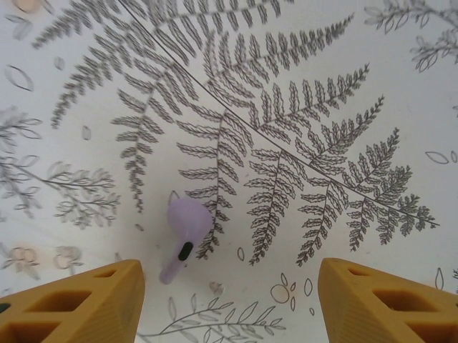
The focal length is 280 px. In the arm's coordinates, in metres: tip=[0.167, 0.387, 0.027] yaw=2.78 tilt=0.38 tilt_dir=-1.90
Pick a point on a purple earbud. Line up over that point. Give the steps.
Purple earbud: pixel (189, 218)
Going straight down, the gripper lands at: (231, 257)
Error right in the image: about -0.016 m
Error up in the image: about 0.016 m
Image right, in the arm's axes = (cos(yaw), sin(yaw)) = (cos(2.78), sin(2.78)) = (-0.935, 0.354)
Image up, in the arm's axes = (-sin(yaw), cos(yaw)) = (-0.354, -0.935)
Move = error right * image right + error up * image up = -0.016 * (-0.935, 0.354) + 0.016 * (-0.354, -0.935) = (0.009, -0.021) m
New position = tip + move = (0.167, 0.387) + (0.009, -0.021) = (0.176, 0.366) m
Length of the move = sqrt(0.009^2 + (-0.021)^2) = 0.023 m
Lined up already (within 0.02 m)? 0.023 >= 0.02, so no
